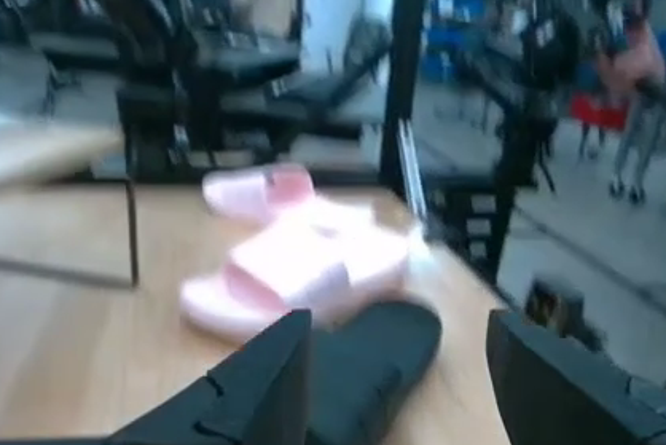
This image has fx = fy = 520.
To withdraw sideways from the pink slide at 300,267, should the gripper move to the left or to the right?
right
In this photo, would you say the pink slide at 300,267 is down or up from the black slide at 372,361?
up
